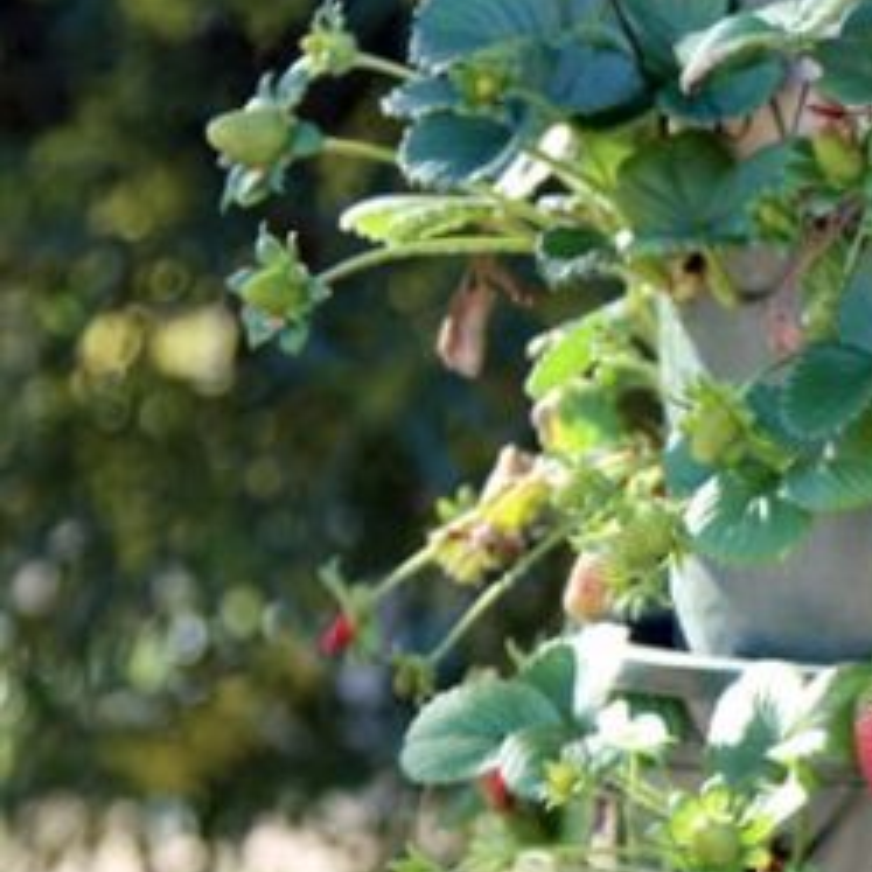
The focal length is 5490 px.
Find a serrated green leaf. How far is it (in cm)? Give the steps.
Position in the image: (474, 730)
Endpoints: (404, 761), (544, 695)
Apparent span = √((544 − 404)² + (761 − 695)²) = 155 px
Physical span ≈ 4.3 cm
Distance = focal length × physical span / apparent span = 5490 × 4.3 / 155 = 152.3 cm
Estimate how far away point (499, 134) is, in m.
1.500
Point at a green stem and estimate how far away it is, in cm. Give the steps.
Position in the image: (425, 250)
Endpoints: (320, 274), (527, 239)
Apparent span = √((527 − 320)² + (274 − 239)²) = 210 px
Physical span ≈ 6.0 cm
Distance = focal length × physical span / apparent span = 5490 × 6.0 / 210 = 156.9 cm
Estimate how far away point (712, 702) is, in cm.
152.8
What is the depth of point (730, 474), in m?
1.476
